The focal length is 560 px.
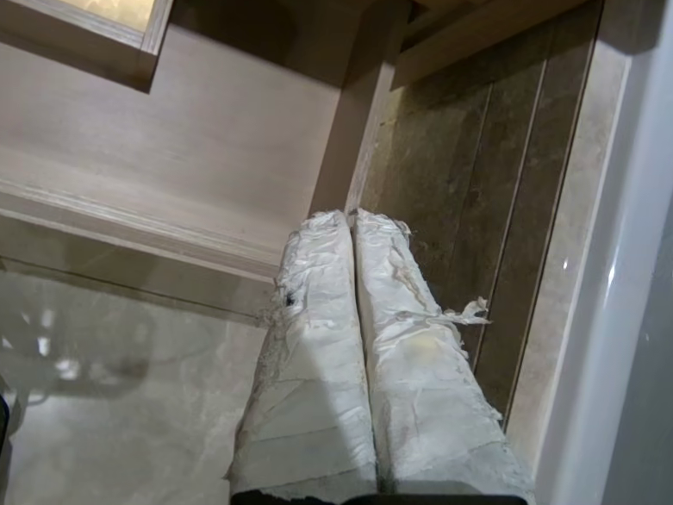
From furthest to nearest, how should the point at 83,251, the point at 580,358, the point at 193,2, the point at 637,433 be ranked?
the point at 637,433 > the point at 83,251 > the point at 193,2 > the point at 580,358

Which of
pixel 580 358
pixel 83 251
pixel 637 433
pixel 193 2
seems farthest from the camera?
pixel 637 433

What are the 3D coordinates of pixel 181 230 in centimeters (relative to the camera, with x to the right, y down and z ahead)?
(-19.3, -2.6, 67.4)

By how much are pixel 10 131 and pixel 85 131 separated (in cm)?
7.9

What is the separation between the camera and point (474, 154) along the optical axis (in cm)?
65.9

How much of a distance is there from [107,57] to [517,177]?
453 millimetres

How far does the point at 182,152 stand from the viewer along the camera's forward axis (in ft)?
2.208

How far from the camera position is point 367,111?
0.665 m

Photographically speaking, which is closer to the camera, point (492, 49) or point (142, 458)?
point (492, 49)

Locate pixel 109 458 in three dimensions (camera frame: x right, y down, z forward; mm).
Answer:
(-382, 347, 893)

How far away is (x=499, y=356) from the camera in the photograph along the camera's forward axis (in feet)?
1.762

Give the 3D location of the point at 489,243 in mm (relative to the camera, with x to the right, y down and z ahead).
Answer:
(161, -9, 597)

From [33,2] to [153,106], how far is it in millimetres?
179

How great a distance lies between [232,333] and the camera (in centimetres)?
95.8

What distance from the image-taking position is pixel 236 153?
702 millimetres

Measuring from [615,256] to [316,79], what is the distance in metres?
0.430

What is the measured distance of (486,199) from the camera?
618 mm

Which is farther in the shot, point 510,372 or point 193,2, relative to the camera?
point 193,2

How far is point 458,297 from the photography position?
24.25 inches

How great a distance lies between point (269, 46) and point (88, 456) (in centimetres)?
70.7

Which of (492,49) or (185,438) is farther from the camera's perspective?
(185,438)

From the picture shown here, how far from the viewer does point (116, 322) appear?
0.877 m

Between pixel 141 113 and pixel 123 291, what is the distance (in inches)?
13.52
